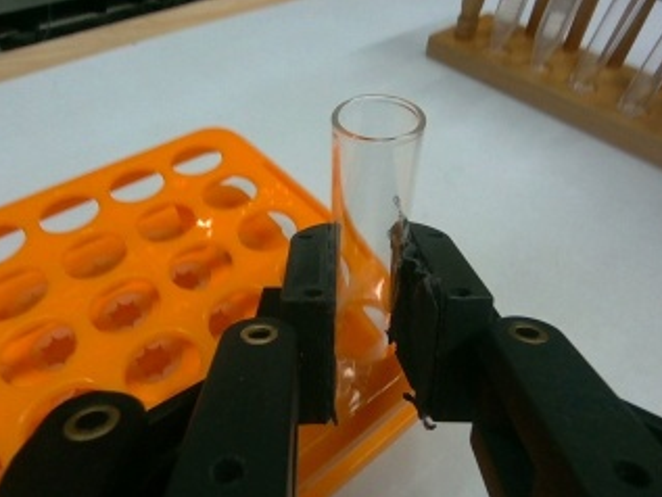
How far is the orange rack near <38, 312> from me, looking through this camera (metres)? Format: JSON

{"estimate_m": 0.118}

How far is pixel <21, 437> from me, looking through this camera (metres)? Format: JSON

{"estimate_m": 0.096}

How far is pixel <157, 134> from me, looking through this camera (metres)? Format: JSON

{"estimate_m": 0.253}

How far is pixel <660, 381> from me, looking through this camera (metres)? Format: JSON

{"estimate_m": 0.160}

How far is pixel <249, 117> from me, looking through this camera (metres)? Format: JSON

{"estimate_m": 0.266}

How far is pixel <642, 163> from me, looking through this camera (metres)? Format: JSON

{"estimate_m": 0.244}

